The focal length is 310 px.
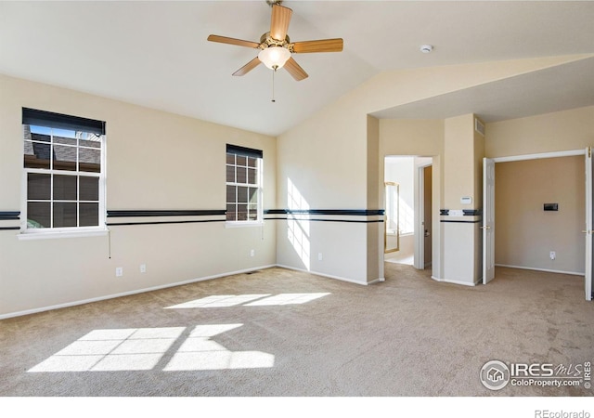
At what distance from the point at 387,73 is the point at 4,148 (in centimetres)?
471

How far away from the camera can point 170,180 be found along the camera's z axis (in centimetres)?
452

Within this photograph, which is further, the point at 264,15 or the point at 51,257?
the point at 51,257

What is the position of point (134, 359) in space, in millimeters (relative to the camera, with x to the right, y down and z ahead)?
(-1260, 1166, 2385)

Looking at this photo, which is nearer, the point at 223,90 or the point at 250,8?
the point at 250,8

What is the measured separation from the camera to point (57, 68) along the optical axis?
3256 millimetres

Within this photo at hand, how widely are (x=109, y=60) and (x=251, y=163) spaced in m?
2.88

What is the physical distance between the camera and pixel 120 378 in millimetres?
2123

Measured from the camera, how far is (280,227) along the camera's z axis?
603 cm

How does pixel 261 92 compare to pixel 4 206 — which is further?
pixel 261 92

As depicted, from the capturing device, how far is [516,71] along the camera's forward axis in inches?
132

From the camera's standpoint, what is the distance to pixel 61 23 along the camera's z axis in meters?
2.72

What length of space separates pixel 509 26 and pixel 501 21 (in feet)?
0.39

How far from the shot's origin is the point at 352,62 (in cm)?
402

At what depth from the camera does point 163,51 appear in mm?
3264

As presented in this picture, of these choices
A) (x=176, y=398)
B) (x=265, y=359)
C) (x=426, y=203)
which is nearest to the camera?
(x=176, y=398)

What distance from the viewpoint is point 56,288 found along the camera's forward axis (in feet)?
11.7

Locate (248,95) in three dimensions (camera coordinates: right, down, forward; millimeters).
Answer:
(-694, -1620, 4395)

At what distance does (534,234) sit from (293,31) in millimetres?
5633

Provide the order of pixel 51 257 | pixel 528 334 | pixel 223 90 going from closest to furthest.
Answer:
pixel 528 334 < pixel 51 257 < pixel 223 90

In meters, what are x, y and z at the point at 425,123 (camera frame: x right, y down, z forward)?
(2.05, -1.37, 4.92)

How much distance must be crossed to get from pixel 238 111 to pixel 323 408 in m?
4.16

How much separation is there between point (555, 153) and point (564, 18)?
107 inches
